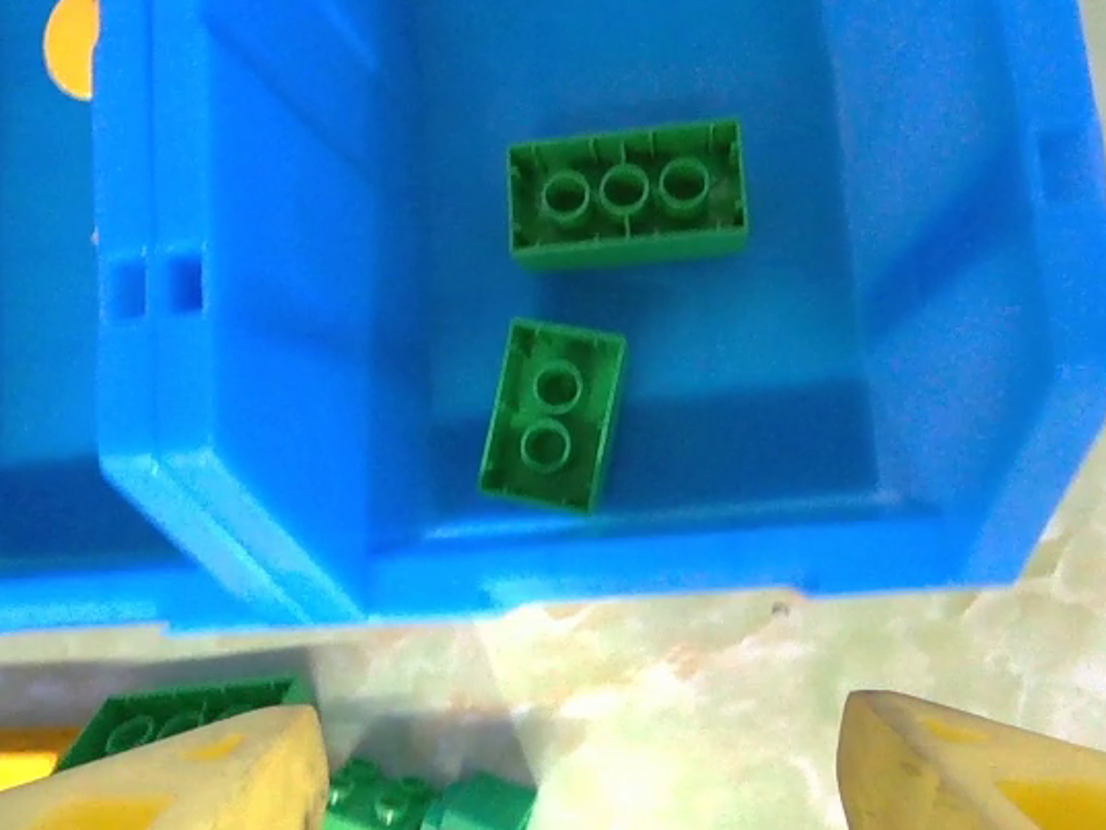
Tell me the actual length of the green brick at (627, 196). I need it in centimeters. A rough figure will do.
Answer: Approx. 6 cm.
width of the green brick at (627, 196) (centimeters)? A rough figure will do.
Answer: Approx. 3 cm.
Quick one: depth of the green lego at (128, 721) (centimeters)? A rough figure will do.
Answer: Approx. 23 cm.
